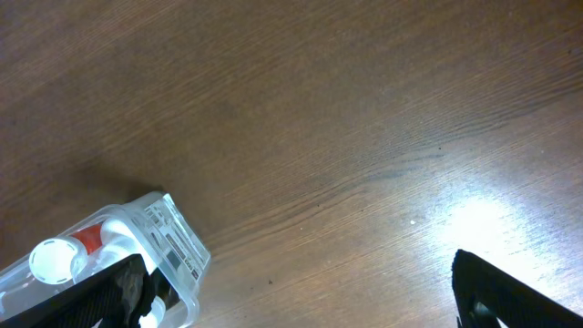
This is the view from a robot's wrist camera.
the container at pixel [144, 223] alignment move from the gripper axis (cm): 13.3 left, 9.0 down
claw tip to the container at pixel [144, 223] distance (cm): 21.9
